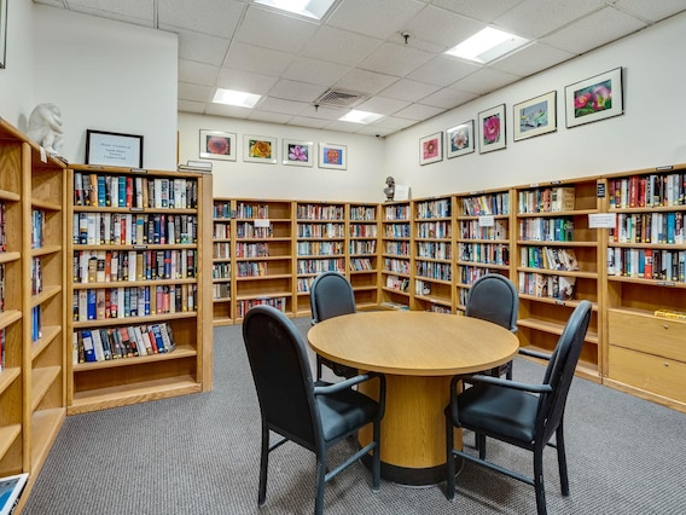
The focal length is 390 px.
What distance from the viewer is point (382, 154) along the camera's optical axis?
7.03 m

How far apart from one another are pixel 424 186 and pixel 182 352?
4.26 meters

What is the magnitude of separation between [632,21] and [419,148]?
3.19 metres

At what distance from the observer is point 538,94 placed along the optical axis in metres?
4.23

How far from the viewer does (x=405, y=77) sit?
14.6 feet

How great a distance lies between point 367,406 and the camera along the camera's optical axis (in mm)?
1894

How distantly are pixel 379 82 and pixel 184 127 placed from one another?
114 inches

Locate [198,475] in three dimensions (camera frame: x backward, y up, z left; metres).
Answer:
(-2.13, -1.17, 0.77)

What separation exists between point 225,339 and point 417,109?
13.2ft

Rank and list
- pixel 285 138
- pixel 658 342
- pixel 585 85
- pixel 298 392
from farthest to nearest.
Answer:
pixel 285 138, pixel 585 85, pixel 658 342, pixel 298 392

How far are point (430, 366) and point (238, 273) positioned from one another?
4485 millimetres

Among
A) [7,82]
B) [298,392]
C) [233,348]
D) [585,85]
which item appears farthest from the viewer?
[233,348]

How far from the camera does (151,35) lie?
342 cm

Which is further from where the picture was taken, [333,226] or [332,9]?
[333,226]

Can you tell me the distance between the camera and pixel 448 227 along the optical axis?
5262 millimetres

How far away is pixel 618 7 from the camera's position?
3.00 meters

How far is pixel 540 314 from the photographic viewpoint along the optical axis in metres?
4.17

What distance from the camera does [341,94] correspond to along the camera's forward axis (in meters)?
5.01

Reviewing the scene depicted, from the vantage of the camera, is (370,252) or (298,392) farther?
(370,252)

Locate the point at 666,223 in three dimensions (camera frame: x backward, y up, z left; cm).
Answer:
(-298, 27, -253)

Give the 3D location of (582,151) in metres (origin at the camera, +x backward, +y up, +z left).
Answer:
(-3.84, 1.06, -2.40)

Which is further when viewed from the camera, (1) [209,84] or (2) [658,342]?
(1) [209,84]

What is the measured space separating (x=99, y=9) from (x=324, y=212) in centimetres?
378
